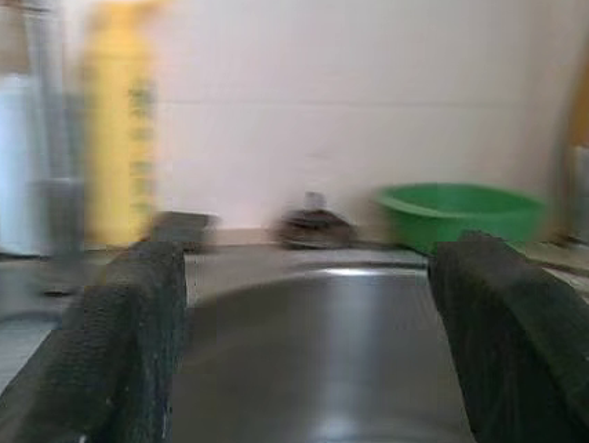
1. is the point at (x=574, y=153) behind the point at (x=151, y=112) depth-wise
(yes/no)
yes
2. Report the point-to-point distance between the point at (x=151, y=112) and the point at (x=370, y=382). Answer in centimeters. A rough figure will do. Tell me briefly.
Best guess: 29cm.
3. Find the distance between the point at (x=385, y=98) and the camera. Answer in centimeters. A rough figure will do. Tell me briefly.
54cm.
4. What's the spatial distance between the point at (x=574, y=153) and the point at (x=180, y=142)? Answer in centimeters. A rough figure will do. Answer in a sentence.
That's roughly 39cm.
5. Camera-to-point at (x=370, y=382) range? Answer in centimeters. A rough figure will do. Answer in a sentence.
The point at (x=370, y=382) sits about 46cm away.
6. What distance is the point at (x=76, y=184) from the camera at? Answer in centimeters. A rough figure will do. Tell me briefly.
Roughly 36cm.
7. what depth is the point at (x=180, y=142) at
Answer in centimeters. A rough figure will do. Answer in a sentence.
That's 48cm.
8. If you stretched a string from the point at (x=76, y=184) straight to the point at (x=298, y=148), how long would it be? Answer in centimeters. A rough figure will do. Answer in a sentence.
That's roughly 22cm.
